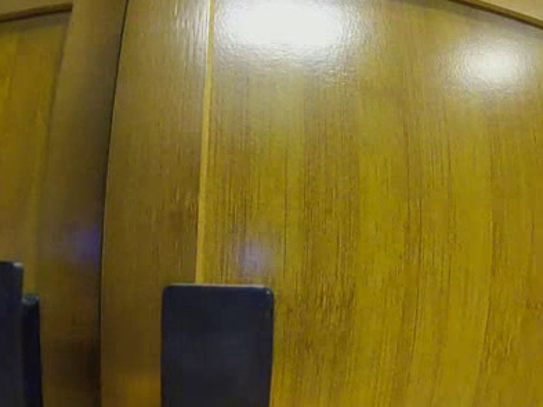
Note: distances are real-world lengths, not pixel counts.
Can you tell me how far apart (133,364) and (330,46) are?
0.164 m

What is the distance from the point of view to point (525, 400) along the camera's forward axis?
163 mm

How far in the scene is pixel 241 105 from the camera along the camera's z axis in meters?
0.170

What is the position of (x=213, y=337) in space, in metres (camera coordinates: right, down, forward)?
(-0.015, 0.042, 0.116)

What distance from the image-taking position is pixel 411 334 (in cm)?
16.5

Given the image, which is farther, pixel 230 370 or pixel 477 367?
pixel 477 367

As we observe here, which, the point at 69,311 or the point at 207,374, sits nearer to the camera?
the point at 207,374

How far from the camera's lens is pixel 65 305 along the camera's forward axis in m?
0.174

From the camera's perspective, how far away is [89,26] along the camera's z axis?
0.637 ft

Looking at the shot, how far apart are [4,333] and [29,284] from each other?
4.2cm

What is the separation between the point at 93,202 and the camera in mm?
180

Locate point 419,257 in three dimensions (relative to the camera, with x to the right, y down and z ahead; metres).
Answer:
(0.059, 0.023, 0.169)

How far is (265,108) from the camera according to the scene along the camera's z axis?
17.1cm

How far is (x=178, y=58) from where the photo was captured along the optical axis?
0.550 ft

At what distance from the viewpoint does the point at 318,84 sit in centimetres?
17.4

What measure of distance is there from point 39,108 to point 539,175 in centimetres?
23.7

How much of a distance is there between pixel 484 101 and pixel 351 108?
0.215 ft

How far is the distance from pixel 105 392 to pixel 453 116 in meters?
0.190

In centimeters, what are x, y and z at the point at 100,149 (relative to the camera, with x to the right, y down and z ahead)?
(-7.4, -2.8, 18.3)

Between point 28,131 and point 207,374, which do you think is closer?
point 207,374

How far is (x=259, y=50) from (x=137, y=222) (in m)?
0.093
